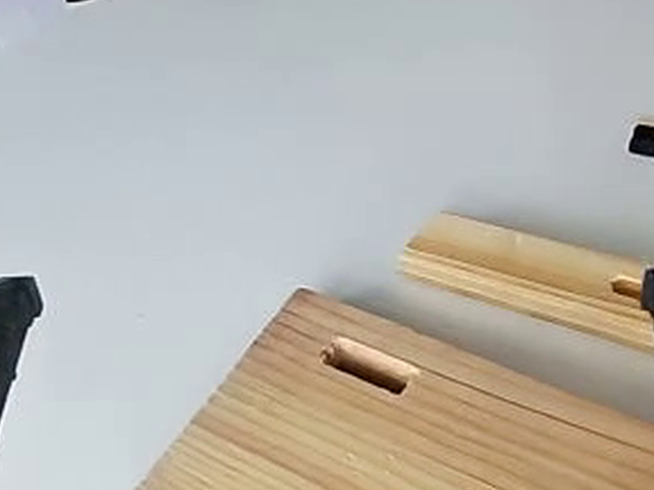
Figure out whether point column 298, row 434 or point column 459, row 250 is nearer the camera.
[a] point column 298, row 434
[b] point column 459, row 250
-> [a] point column 298, row 434
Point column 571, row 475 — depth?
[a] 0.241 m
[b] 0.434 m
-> [a] 0.241 m
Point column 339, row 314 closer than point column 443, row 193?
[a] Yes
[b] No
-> [a] Yes
